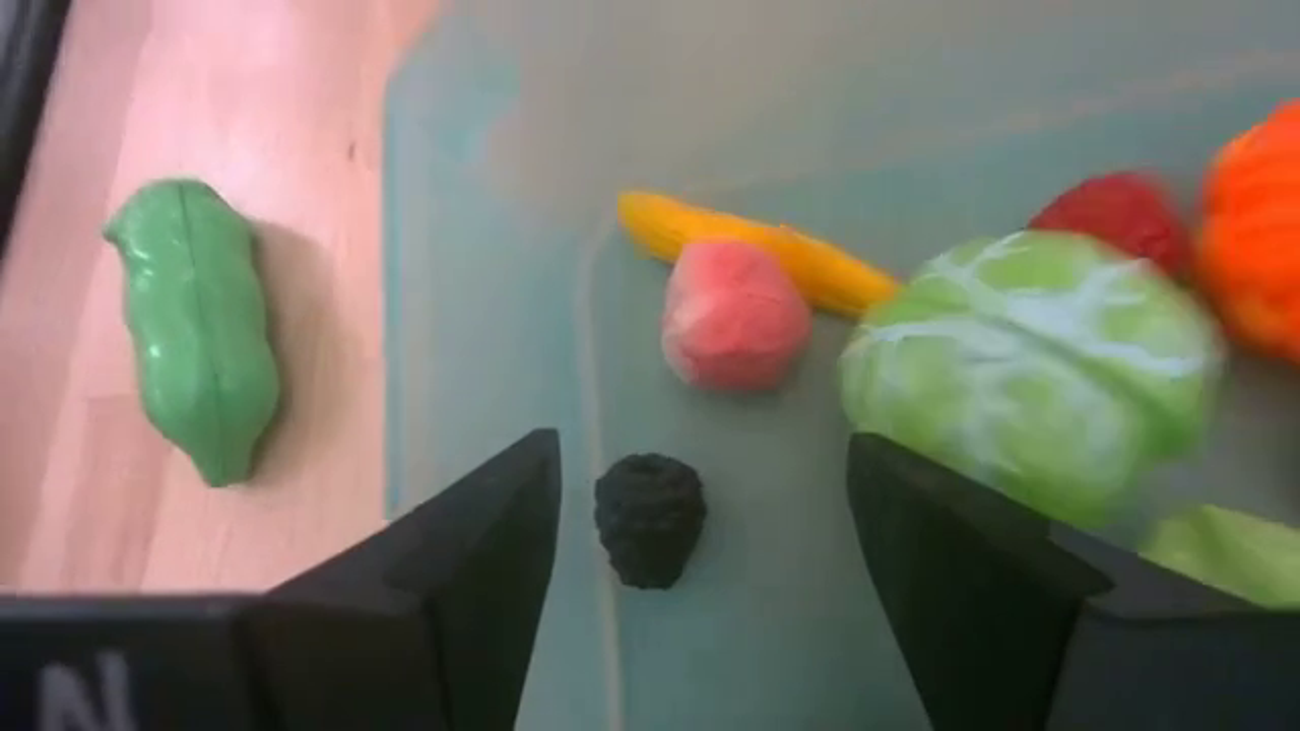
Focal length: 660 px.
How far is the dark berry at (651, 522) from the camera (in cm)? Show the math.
Actual size ≈ 2.7 cm
Edges: (651, 455), (651, 587)
Apparent size = 587 - 455 = 132 px
Distance from the camera = focal length × actual size / apparent size = 660 × 2.7 / 132 = 13.5 cm
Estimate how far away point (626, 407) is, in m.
0.158
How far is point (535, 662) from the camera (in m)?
0.147
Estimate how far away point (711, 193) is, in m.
0.167
